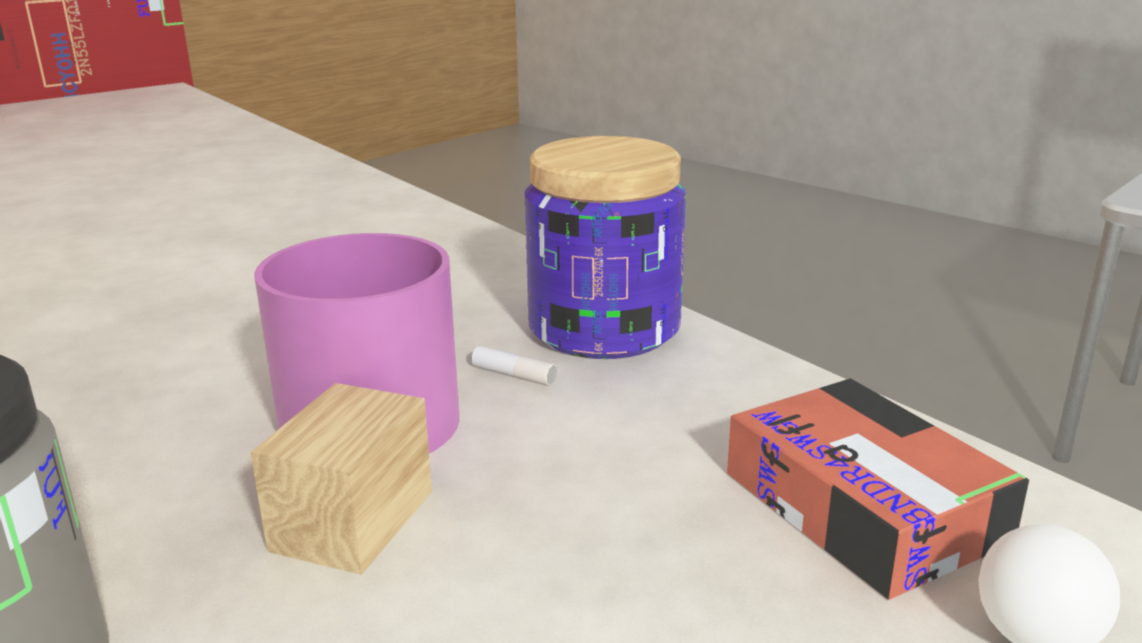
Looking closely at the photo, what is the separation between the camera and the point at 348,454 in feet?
1.117

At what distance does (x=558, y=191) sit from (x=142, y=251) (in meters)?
0.338

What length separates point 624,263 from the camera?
0.475 m

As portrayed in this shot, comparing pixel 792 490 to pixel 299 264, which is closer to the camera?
pixel 792 490

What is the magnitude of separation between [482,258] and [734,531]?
318 mm

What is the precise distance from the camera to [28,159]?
2.886ft

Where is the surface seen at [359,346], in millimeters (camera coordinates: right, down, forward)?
(-83, 10, 385)

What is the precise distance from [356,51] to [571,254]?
315.6 cm

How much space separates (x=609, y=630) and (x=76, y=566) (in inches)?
6.45

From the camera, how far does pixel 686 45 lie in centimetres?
338.6

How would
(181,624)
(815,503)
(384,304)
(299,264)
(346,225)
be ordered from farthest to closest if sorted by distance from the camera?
(346,225) > (299,264) > (384,304) > (815,503) > (181,624)

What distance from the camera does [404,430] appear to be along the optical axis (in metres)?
0.364

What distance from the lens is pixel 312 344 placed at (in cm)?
38.5

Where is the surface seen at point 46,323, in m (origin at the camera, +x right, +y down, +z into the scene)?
(-0.295, 0.001, 0.549)

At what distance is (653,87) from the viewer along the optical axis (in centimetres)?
354.0

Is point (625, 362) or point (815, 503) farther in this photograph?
point (625, 362)

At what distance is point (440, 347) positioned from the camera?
411 mm
